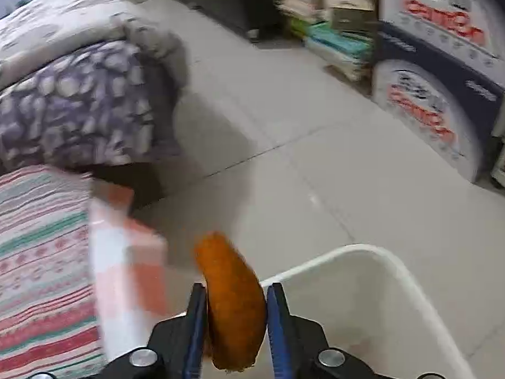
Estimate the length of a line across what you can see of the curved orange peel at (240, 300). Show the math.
Physical size ≈ 1.9 cm
Endpoints: (207, 304), (264, 298)
Size in pixels = √((264 − 207)² + (304 − 298)²) = 57 px
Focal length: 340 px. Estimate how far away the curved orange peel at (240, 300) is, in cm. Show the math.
Distance = focal length × physical size / size in pixels = 340 × 1.9 / 57 = 11.3 cm
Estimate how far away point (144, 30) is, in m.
0.548
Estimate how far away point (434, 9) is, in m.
0.490
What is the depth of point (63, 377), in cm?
24.2
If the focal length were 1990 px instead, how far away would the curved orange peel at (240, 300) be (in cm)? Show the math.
Distance = focal length × physical size / size in pixels = 1990 × 1.9 / 57 = 66.3 cm
